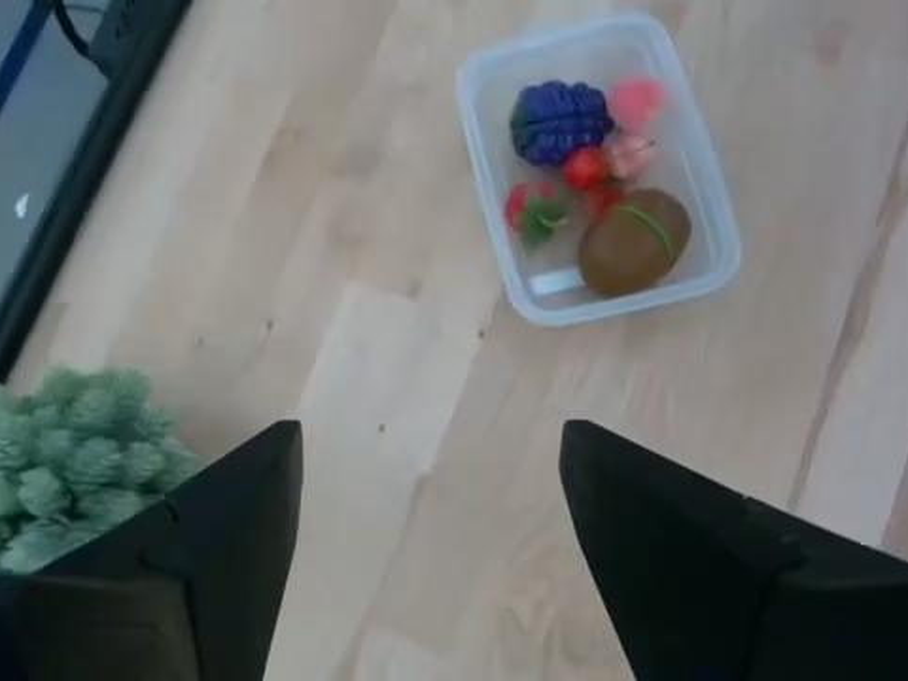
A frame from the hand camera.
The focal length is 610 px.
- Before the grasp: does the small red toy strawberry seen at [534, 210] fit within a 22mm grip aperture?
- No.
- Before I do anything, I need to know how wide the pink fruit seen at [638, 93] is. [millimeters]
- Approximately 30mm.
